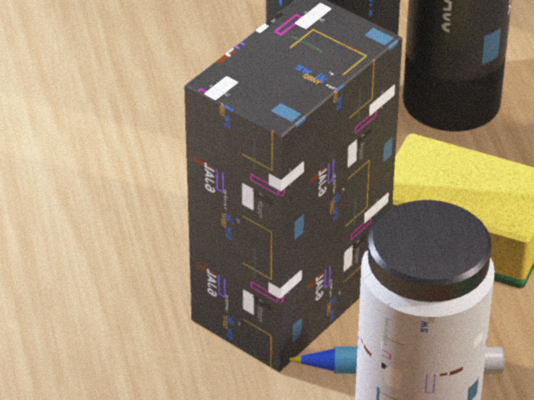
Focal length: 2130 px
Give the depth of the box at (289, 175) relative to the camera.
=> 1044 millimetres
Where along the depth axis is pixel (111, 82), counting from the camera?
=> 1310 millimetres
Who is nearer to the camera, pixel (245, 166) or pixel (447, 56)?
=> Pixel (245, 166)
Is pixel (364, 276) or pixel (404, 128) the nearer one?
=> Pixel (364, 276)
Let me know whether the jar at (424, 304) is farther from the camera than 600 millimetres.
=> Yes
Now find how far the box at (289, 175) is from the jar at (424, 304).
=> 103 millimetres
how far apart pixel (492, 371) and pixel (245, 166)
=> 185 millimetres
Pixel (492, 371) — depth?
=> 1128 millimetres
